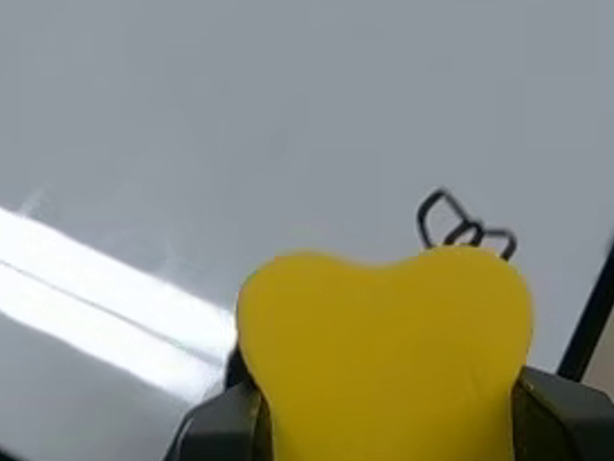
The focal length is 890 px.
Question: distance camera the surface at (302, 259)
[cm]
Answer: 10.4 centimeters from the camera.

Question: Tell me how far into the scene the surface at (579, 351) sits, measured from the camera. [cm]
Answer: Somewhere near 17.6 centimeters.

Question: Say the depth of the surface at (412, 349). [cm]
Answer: Approximately 9.7 centimeters.

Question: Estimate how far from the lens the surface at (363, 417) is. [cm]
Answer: 9.3 centimeters or so.

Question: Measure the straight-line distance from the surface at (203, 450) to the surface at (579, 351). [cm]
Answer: That's roughly 11.8 centimeters.

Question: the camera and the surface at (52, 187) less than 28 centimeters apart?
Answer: Yes

